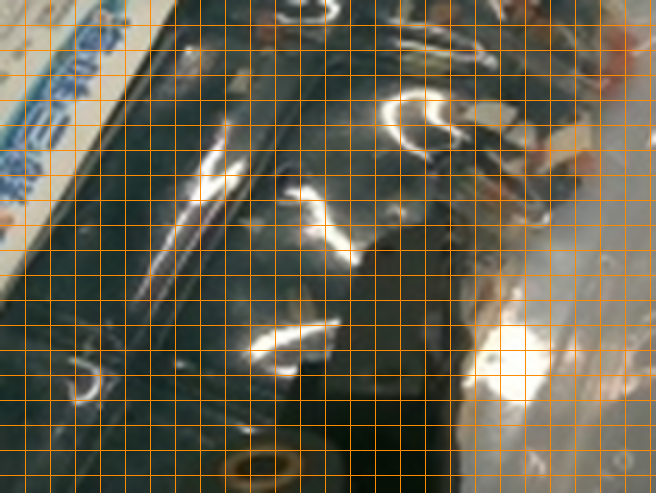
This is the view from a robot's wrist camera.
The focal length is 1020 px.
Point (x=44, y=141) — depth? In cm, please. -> 15.4 centimeters.
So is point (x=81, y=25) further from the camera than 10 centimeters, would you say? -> Yes
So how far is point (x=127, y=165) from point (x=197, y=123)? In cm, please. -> approx 1.1 centimeters
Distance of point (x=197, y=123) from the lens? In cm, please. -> About 14.6 centimeters.
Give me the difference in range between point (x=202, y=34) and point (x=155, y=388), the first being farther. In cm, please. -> Approximately 2.4 centimeters.
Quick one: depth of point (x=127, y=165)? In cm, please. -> Maybe 14.7 centimeters.
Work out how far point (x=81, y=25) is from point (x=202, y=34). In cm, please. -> approx 2.1 centimeters
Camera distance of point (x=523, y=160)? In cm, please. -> Maybe 13.3 centimeters.
